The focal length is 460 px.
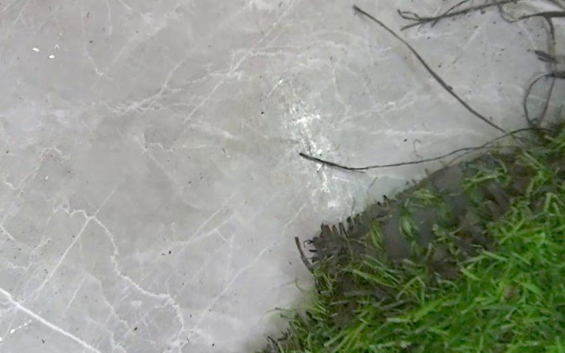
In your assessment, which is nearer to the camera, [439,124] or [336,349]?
[336,349]

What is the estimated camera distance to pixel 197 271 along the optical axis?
187 mm

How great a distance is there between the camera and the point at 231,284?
0.18 m

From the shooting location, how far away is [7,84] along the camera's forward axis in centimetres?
20.7

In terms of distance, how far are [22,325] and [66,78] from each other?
0.11 meters

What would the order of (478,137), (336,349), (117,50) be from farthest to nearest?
(117,50) > (478,137) > (336,349)

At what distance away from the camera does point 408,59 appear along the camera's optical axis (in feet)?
0.62

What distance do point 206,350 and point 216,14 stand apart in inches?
5.23

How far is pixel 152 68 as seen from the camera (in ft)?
0.66

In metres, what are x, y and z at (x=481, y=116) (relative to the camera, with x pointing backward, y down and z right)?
(-0.181, -0.020, 0.072)

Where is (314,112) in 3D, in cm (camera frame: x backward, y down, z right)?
(-19.0, -2.4, 1.2)

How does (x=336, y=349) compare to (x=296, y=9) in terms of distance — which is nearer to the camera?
(x=336, y=349)

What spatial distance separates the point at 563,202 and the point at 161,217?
141mm

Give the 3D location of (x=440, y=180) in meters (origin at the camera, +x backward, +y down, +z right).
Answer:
(-0.174, 0.002, 0.056)

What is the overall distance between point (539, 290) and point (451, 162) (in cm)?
5.1

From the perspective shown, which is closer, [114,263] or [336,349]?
[336,349]

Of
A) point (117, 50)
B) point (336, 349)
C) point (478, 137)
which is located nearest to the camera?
point (336, 349)

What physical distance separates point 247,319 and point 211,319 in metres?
0.01

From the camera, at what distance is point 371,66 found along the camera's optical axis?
0.19m

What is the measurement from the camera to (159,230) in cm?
19.1

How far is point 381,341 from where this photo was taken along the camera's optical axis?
0.511 feet

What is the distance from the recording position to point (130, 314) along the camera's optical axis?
0.19m

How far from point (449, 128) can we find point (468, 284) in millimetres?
59
